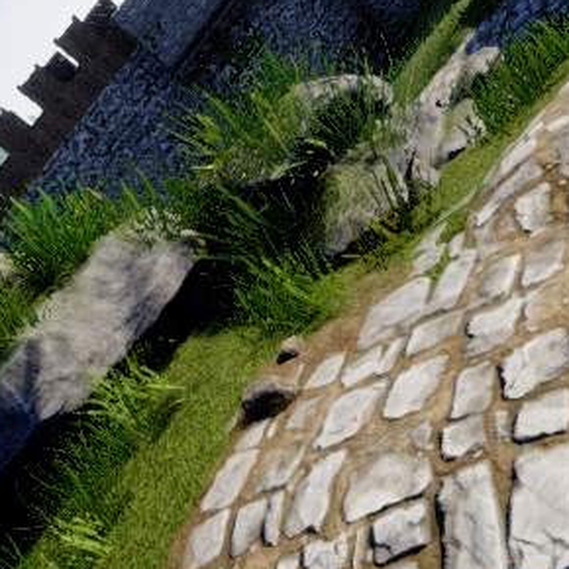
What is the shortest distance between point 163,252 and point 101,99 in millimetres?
18300

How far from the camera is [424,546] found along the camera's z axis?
73.2 inches

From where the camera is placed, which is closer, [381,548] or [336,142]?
[381,548]

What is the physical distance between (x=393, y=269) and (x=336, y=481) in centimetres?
181

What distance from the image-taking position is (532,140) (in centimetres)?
342

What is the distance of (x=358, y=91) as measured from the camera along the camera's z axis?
483 centimetres

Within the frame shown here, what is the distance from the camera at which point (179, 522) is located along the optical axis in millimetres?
2956

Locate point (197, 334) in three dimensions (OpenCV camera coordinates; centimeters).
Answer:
(-71, 39, 493)

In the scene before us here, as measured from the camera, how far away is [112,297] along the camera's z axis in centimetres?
477

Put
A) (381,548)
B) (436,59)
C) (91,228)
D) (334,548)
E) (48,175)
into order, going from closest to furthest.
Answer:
(381,548) < (334,548) < (91,228) < (436,59) < (48,175)

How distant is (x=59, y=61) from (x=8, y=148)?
565 centimetres

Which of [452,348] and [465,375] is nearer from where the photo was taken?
[465,375]

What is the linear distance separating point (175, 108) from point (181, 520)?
21.1 meters

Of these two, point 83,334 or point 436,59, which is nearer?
point 83,334

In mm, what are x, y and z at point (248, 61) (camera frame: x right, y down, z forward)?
(-1453, -8309, 23197)

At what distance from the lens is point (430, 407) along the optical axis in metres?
2.31

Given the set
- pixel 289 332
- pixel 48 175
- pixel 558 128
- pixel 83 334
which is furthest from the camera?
pixel 48 175

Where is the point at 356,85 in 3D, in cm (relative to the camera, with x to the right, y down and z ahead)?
(57, -166, 526)

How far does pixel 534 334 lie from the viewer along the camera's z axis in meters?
2.25

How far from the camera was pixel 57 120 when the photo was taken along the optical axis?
2078cm

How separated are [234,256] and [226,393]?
1.50m

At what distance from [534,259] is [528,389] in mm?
894

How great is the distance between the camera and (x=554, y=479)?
5.58 ft
